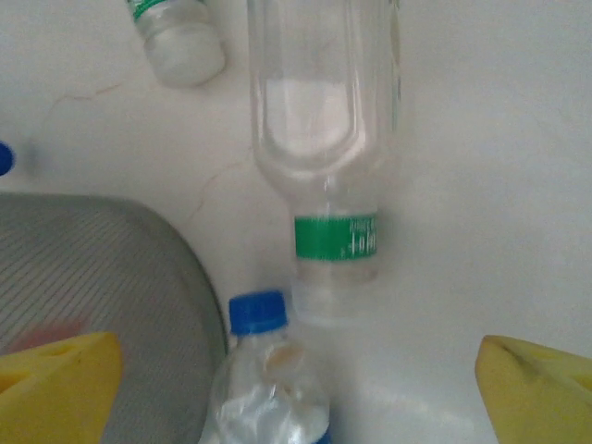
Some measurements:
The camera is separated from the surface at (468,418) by 17.7 cm.
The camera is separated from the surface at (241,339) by 18.7 cm.
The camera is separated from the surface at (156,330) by 18.4 cm.
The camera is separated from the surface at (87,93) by 26.6 cm.
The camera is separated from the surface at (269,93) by 14.7 cm.
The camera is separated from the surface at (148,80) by 24.0 cm.
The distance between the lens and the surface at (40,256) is 15.6 cm.
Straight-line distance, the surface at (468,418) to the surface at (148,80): 27.1 cm.
